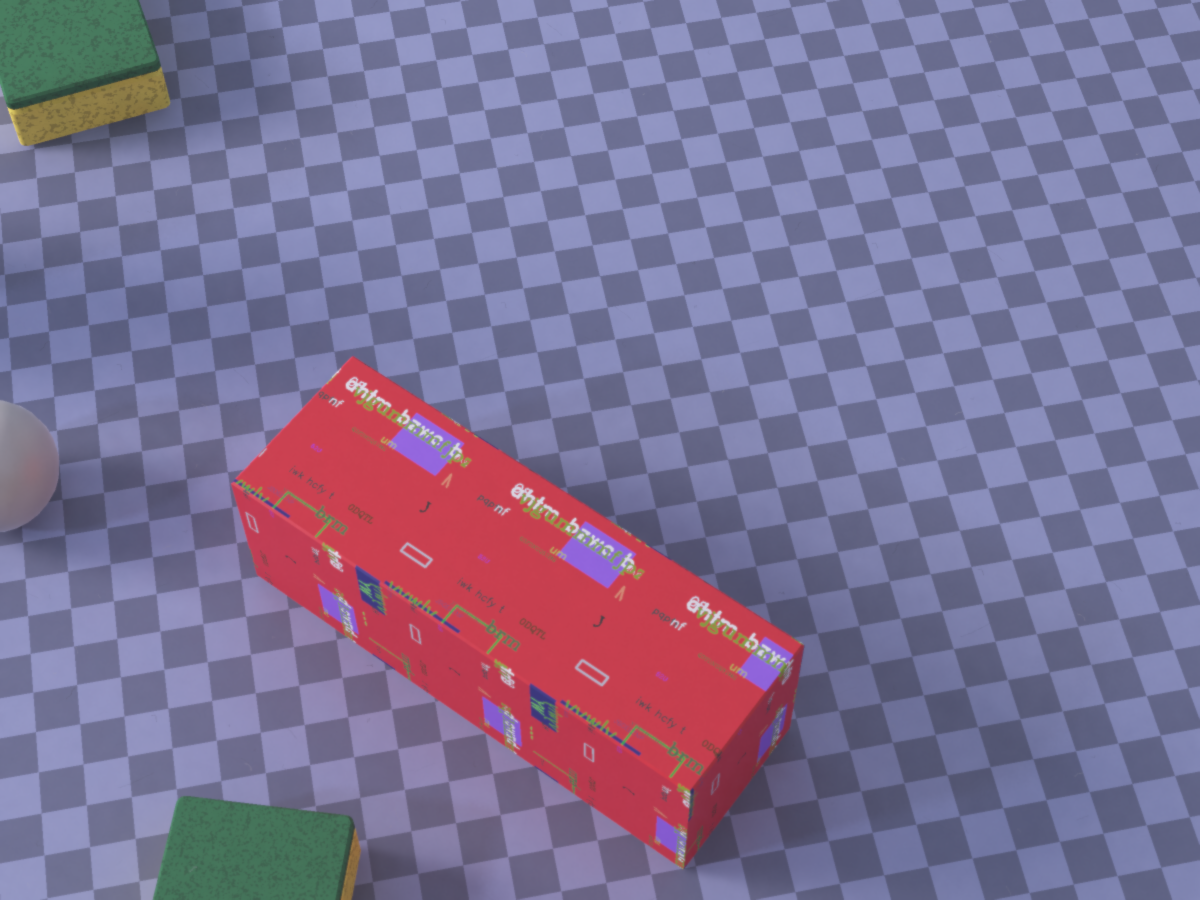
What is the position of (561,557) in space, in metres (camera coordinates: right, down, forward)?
(-0.013, 0.036, 0.730)

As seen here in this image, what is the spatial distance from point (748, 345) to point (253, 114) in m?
0.233

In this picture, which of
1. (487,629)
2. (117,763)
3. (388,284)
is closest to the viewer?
(487,629)

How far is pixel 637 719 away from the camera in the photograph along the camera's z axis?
27.53 inches

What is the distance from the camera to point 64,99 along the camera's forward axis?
0.891 m

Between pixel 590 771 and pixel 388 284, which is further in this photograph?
pixel 388 284

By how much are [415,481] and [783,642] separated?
137mm

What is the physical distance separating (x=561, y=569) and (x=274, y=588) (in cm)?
12.9

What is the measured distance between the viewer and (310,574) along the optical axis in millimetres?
763

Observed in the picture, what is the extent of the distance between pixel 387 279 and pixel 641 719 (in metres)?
0.251

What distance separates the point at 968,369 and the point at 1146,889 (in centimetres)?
21.4

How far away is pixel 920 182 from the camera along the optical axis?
89.7 cm

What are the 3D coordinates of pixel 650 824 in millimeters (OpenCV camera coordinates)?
(17, 125, 730)

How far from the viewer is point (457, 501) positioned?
2.430 feet

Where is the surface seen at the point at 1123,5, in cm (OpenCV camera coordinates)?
(22.6, -19.2, 94.7)

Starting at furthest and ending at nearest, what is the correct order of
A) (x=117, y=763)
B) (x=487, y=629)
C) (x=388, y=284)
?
(x=388, y=284)
(x=117, y=763)
(x=487, y=629)

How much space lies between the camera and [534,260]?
0.876 metres

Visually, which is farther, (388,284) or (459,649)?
(388,284)

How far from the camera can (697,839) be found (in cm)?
73.5

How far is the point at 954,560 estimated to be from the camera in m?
0.806

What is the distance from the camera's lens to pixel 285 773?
762mm

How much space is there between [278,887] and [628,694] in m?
0.130
